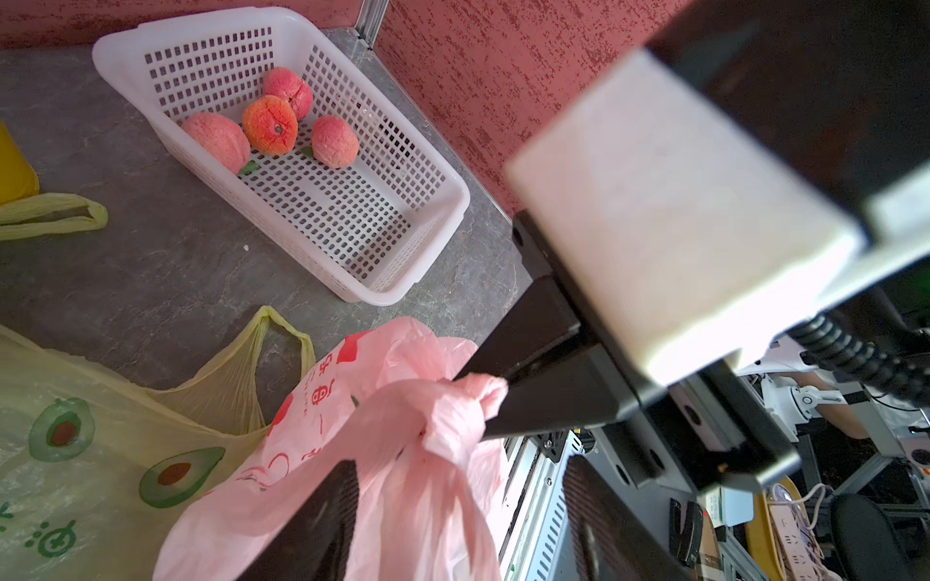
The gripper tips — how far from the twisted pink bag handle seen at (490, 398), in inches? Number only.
0.8
